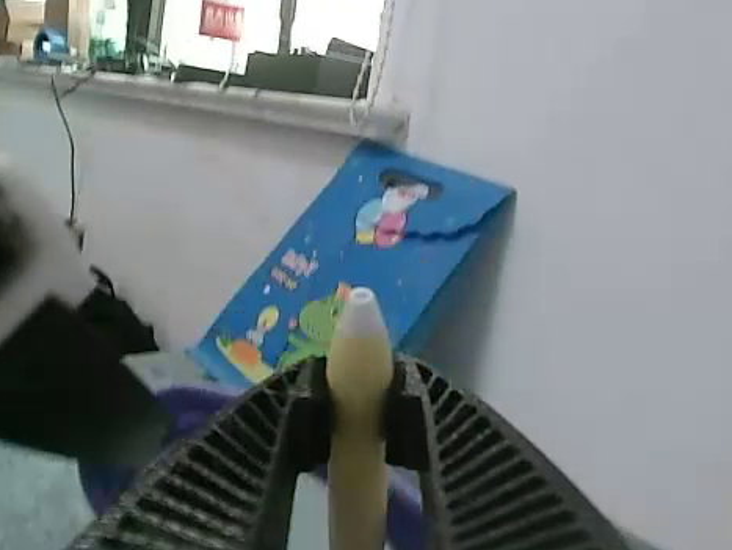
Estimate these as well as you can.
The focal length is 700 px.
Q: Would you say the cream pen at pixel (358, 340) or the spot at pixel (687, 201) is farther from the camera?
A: The spot at pixel (687, 201)
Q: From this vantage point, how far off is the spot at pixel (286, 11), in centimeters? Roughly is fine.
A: 88 centimeters
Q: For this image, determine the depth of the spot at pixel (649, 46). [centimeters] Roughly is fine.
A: 46 centimeters
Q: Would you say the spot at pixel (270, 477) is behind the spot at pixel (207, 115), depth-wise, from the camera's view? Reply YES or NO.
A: NO
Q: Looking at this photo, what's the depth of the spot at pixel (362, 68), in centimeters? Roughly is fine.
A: 69 centimeters
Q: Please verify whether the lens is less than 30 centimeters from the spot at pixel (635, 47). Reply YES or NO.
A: NO
